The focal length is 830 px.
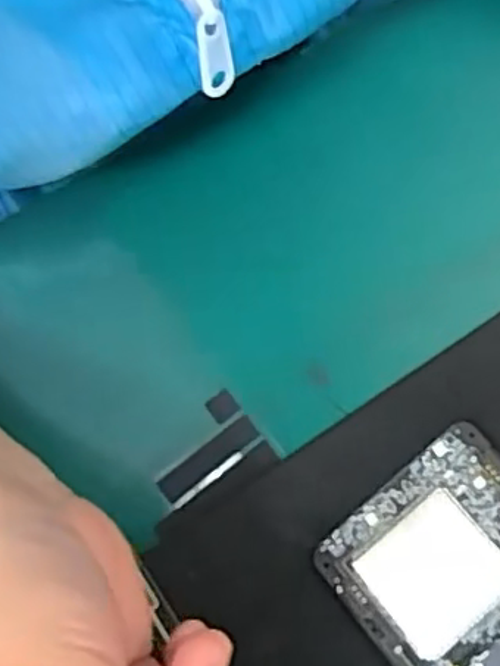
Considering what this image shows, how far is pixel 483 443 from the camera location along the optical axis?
287mm

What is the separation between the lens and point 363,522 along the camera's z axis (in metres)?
0.29

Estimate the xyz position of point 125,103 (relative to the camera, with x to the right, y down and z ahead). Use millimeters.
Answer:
(-35, -68, 249)

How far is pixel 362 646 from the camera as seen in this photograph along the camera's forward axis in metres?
0.28

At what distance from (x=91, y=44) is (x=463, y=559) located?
0.767 ft

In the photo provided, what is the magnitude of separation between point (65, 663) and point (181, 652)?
1.23 inches

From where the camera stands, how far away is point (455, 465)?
287 millimetres

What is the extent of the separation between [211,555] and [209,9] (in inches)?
7.25

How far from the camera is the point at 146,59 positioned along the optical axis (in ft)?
0.77

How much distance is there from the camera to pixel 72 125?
255 millimetres

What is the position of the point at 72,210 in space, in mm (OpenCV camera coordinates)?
(-68, -50, 342)

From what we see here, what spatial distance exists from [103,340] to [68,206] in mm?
58

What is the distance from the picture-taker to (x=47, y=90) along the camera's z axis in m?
0.24

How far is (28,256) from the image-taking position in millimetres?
336

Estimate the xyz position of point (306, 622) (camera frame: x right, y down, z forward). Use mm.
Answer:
(21, 96, 285)

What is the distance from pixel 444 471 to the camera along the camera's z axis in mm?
287
